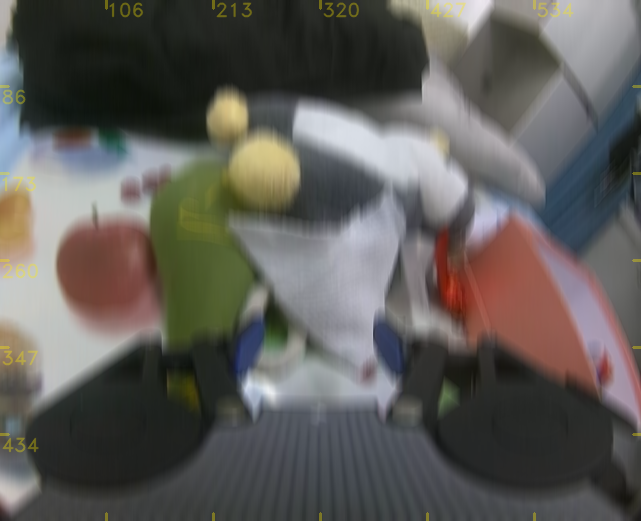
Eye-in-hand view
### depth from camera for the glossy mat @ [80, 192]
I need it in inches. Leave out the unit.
8

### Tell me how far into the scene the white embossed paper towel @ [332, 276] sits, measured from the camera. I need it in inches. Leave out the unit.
7

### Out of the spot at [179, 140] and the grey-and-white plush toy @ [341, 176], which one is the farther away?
spot at [179, 140]

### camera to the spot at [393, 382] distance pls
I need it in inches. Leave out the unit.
9

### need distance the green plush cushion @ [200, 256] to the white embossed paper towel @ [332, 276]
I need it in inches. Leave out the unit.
3

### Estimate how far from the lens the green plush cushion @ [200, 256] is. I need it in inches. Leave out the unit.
7

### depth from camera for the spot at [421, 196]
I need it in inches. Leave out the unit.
11

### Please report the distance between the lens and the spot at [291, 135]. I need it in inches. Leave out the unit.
9

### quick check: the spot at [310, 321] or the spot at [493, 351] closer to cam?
spot at [493, 351]

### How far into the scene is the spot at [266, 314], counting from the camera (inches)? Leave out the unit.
8

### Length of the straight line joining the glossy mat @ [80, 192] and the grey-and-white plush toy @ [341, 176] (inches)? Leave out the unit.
9

